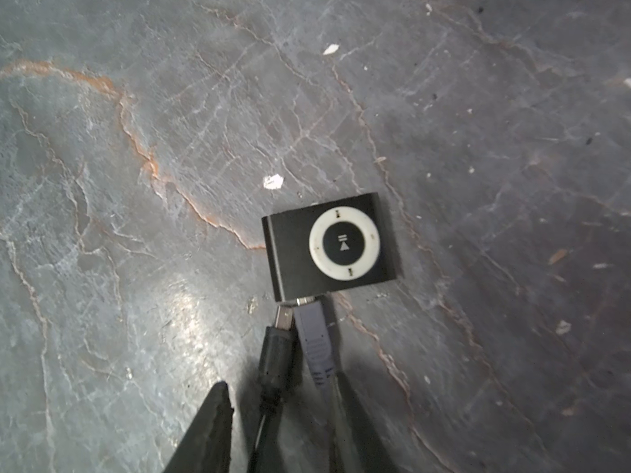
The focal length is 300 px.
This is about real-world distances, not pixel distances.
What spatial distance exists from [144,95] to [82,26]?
0.185 feet

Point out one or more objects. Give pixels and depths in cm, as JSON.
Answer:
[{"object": "grey plug", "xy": [316, 342], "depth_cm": 10.5}, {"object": "black plug", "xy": [275, 342], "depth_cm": 10.2}]

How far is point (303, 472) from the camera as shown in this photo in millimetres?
102

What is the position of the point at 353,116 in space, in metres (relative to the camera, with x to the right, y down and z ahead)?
(0.014, -0.046, 0.126)

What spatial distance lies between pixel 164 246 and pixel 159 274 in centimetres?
1.1

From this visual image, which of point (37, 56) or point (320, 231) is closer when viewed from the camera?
point (320, 231)

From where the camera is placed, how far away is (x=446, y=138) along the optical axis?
4.90 inches

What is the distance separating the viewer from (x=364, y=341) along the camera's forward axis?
111 millimetres

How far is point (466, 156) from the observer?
0.12 metres

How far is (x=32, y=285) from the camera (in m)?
0.11

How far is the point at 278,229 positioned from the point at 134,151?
0.256ft

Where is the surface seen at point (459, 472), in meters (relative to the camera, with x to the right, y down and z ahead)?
(0.045, 0.069, 0.104)

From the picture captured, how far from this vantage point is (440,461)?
10.4 centimetres

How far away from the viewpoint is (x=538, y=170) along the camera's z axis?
0.12 m

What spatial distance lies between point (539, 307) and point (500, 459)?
47 millimetres

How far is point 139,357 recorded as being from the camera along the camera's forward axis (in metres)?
0.11

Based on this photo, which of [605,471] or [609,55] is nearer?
[605,471]
